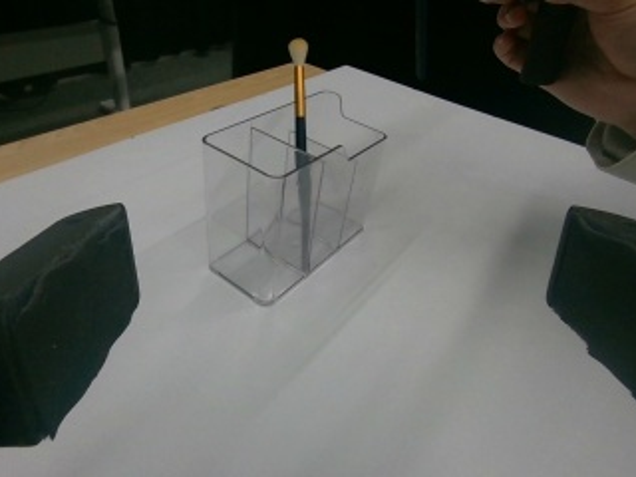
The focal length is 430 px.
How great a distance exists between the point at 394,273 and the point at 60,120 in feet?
6.398

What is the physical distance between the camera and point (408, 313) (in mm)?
303

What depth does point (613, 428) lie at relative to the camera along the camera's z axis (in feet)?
0.820

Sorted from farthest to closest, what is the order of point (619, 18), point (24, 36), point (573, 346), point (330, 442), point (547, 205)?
point (24, 36) > point (547, 205) > point (573, 346) > point (619, 18) > point (330, 442)

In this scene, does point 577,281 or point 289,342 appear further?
point 289,342

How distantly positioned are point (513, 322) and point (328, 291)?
0.437 feet

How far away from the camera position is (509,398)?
0.844 feet

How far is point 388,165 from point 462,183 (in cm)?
7.9

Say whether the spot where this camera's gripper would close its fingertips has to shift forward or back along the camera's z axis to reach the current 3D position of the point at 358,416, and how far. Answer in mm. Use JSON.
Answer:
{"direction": "forward", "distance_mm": 129}

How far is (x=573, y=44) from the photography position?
286mm

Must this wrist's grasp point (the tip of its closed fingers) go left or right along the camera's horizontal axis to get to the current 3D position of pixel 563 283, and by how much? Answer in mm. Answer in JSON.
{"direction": "right", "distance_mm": 44}

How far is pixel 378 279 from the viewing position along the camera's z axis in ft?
1.068

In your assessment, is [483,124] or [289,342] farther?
[483,124]

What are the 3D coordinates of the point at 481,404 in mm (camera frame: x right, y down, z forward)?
(96, 97, 252)

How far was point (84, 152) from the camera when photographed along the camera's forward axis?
44.3 cm

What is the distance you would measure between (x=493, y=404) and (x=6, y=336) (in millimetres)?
259

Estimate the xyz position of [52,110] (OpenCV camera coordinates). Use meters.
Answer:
(-1.165, -0.563, 1.865)

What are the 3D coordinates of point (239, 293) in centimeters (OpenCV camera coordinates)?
(-5.4, 3.8, 29.7)

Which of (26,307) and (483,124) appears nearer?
(26,307)

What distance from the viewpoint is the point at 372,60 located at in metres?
1.250

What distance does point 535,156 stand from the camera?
20.94 inches

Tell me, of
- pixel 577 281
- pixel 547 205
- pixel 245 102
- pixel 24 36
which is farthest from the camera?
pixel 24 36

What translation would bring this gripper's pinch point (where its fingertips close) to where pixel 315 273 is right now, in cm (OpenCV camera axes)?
(-0.6, 3.0, 21.4)

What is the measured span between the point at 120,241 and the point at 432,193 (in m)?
0.387

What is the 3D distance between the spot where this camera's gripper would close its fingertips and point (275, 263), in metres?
0.167

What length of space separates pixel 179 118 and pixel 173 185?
0.174m

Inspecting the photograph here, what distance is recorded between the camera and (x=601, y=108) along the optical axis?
0.290 m
